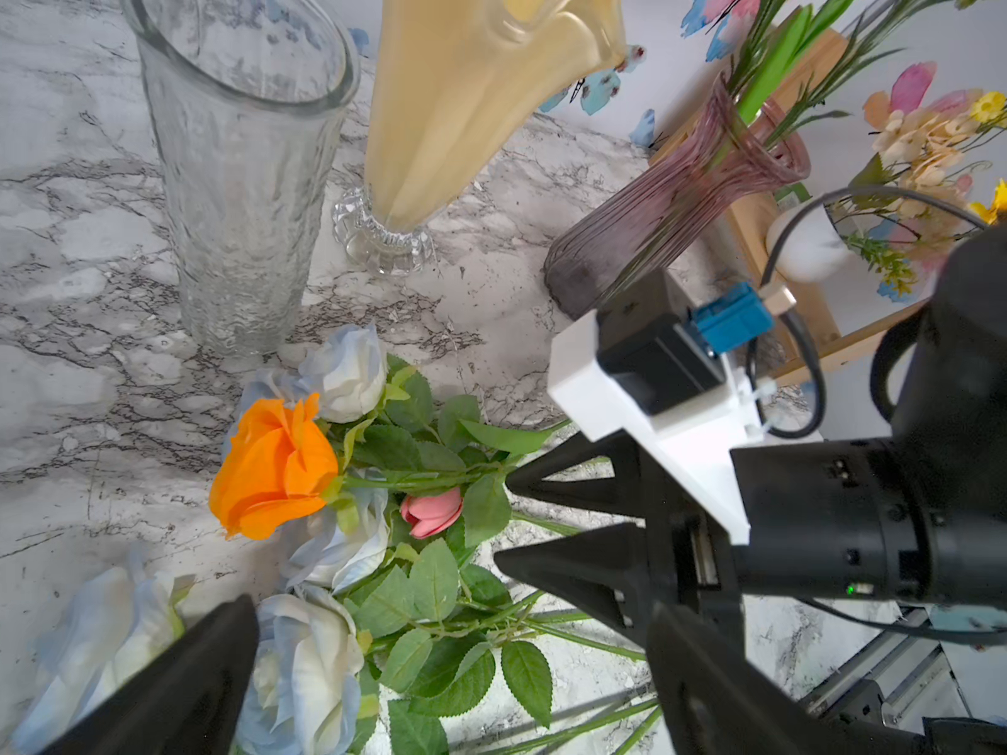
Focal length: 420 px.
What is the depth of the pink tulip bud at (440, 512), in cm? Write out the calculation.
True size ≈ 3.2 cm
Endpoints: (405, 519), (460, 509)
Size in pixels = √((460 − 405)² + (519 − 509)²) = 56 px
Distance from the camera = focal length × true size / size in pixels = 420 × 3.2 / 56 = 24.0 cm
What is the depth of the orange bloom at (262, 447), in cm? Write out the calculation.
True size ≈ 4.8 cm
Endpoints: (251, 406), (284, 522)
Size in pixels = √((284 − 251)² + (522 − 406)²) = 121 px
Distance from the camera = focal length × true size / size in pixels = 420 × 4.8 / 121 = 16.7 cm
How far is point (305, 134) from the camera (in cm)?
15.7
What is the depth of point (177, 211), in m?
0.190
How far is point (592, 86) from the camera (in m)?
0.582
